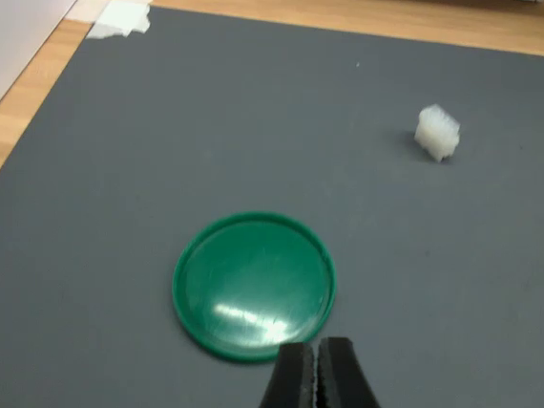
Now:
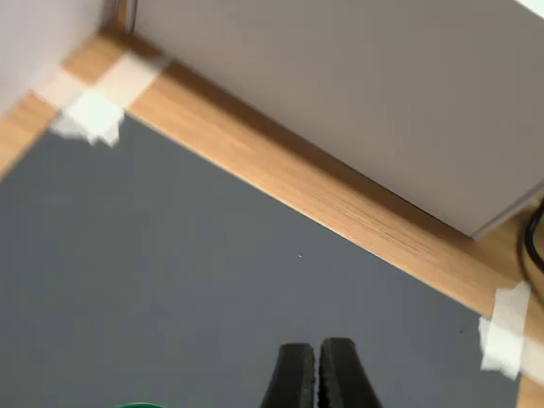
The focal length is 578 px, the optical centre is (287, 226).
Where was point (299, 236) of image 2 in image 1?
[351, 52]
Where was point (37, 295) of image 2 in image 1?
[117, 161]
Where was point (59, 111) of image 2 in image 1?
[92, 23]
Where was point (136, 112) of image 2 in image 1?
[159, 3]
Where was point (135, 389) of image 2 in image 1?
[230, 210]
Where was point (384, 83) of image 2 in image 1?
out of view
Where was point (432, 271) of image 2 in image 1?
[505, 40]
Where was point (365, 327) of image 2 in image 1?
[447, 104]
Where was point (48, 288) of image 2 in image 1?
[124, 153]
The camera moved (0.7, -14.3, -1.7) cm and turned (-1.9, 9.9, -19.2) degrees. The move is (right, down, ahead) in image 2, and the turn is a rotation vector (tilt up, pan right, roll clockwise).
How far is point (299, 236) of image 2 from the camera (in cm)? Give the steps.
In image 1: (351, 52)
Lens distortion: small
Corrected for the turn = (351, 52) rotated by (1.9, -9.9, 19.2) degrees = (310, 48)
Shift in y = 48 - 236 = -188 px
Pixels from centre = 48 - 226 = -178 px
Depth = (focal length * move down - pixels from centre * move ahead) / shift = (578 * (-14.3) - (-178) * (-1.7)) / (-188) = (-8265.4 - 302.6) / (-188) = -8568 / (-188) = 45.6 cm
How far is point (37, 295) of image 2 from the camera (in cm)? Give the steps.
In image 1: (117, 161)
Lens distortion: small
Corrected for the turn = (117, 161) rotated by (1.9, -9.9, 19.2) degrees = (39, 63)
Shift in y = 63 - 295 = -232 px
Pixels from centre = 63 - 226 = -163 px
Depth = (focal length * move down - pixels from centre * move ahead) / shift = (578 * (-14.3) - (-163) * (-1.7)) / (-232) = (-8265.4 - 277.1) / (-232) = -8542.5 / (-232) = 36.8 cm
